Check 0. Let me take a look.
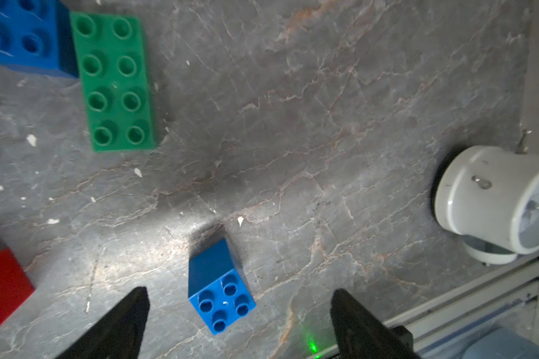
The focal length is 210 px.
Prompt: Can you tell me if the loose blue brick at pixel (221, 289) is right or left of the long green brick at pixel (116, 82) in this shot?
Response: Right

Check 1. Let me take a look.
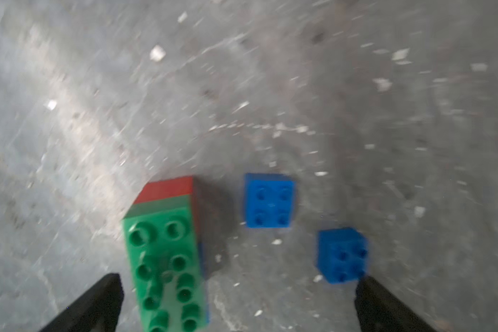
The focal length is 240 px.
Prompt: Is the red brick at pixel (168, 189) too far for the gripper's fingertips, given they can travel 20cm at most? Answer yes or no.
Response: No

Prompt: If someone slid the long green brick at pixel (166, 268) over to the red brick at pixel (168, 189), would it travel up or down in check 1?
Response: Up

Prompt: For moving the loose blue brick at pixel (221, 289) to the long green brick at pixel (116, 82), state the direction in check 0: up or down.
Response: Up

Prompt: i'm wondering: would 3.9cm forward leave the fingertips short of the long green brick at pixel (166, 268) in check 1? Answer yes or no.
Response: No

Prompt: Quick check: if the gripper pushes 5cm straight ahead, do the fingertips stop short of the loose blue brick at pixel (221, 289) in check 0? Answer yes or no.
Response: No

